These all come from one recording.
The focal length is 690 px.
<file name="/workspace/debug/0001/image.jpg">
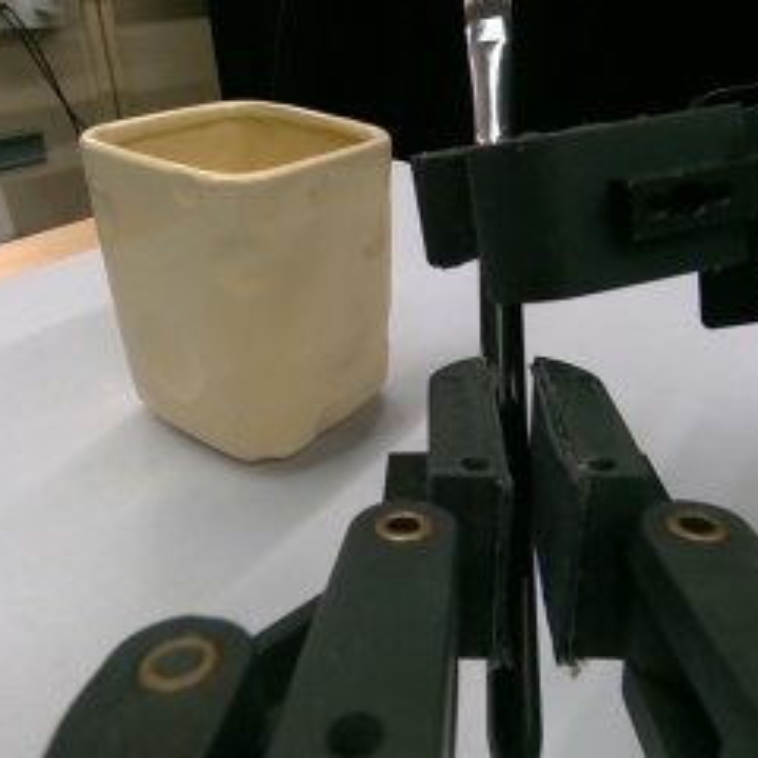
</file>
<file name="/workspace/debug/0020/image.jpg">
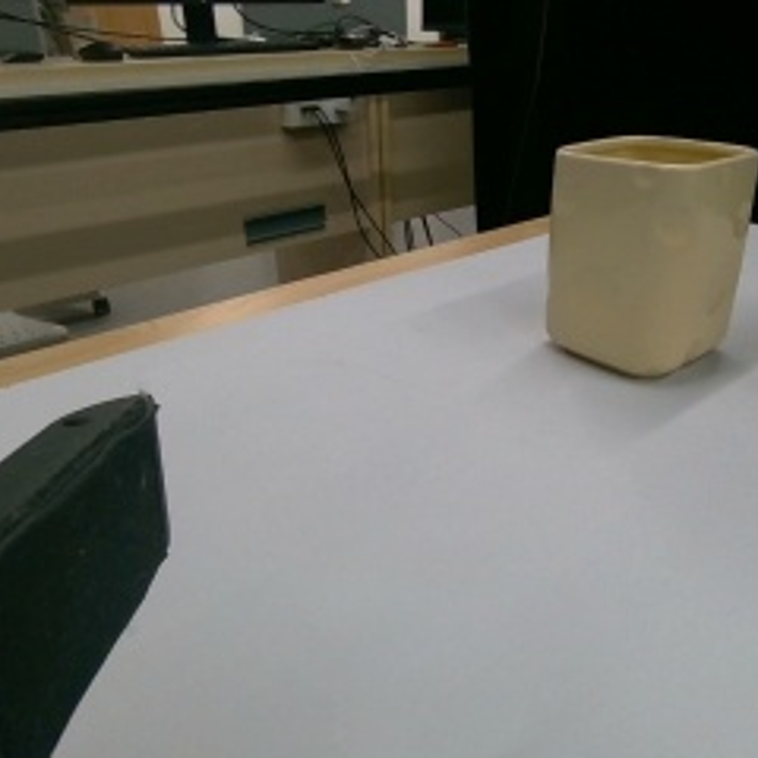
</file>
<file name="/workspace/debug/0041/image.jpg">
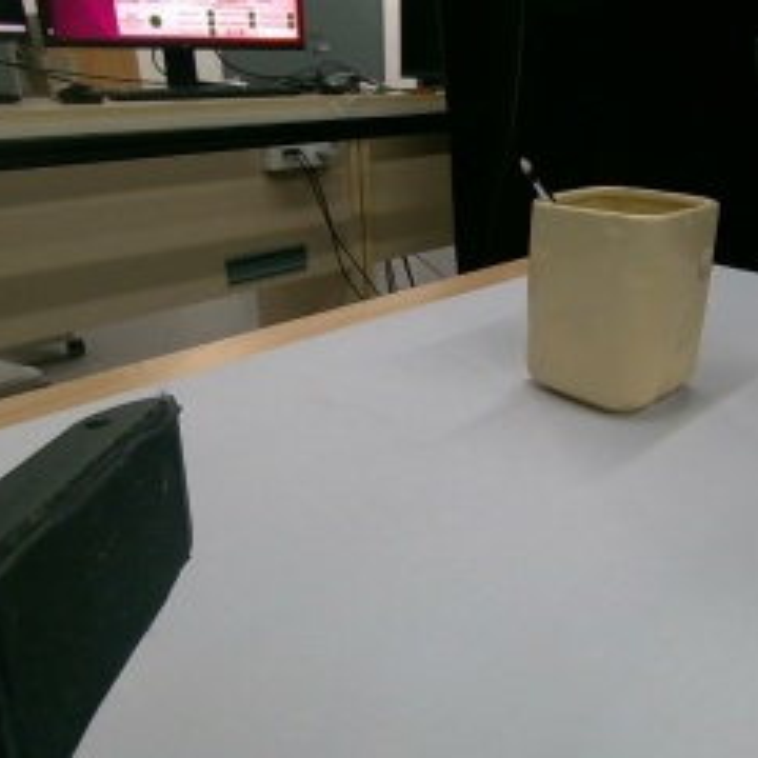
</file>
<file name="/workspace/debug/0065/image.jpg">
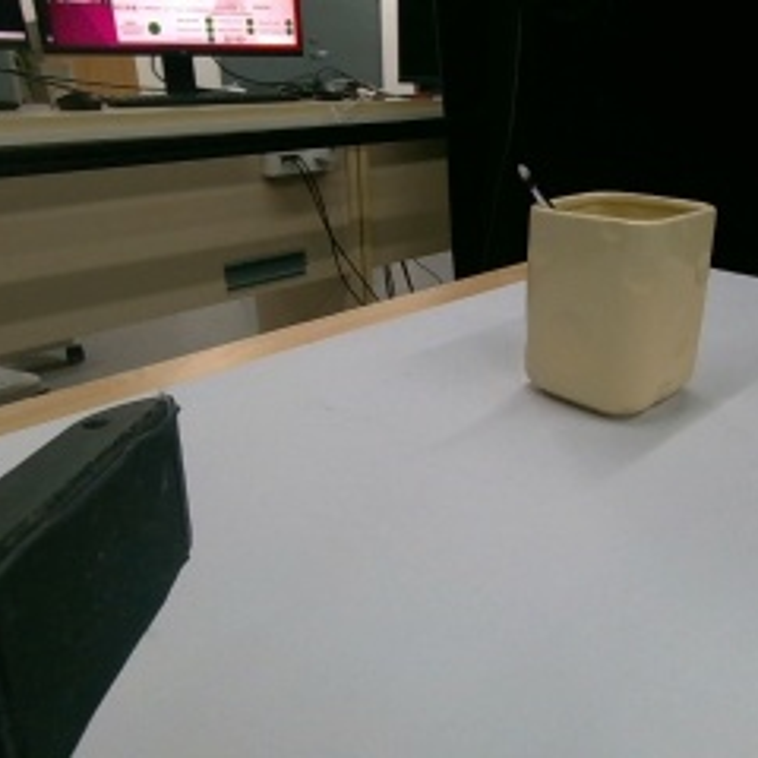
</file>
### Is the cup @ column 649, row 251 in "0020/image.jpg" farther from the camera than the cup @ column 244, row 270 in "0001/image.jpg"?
yep

